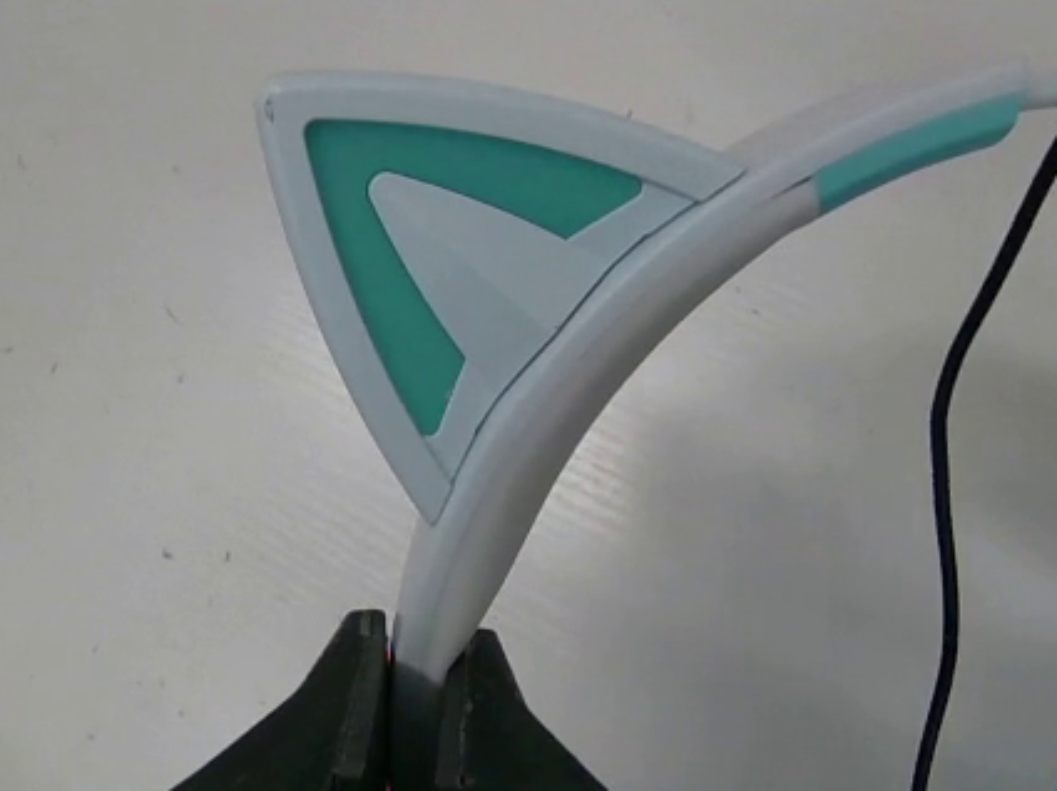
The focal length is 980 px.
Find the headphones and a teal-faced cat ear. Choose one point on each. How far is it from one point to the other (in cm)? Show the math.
Headphones: pixel (501, 247), depth ≈ 10.9 cm
Teal-faced cat ear: pixel (456, 212), depth ≈ 10.8 cm
Difference in the image plane ≈ 0.6 cm
Depth difference = 10.9 − 10.8 = 0.1 cm
Straight-line distance = √(difference in the image plane² + depth difference²) = √(0.6² + 0.1²) = 0.6 cm
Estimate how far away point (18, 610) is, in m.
0.397
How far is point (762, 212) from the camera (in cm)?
10.5
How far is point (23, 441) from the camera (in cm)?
39.5
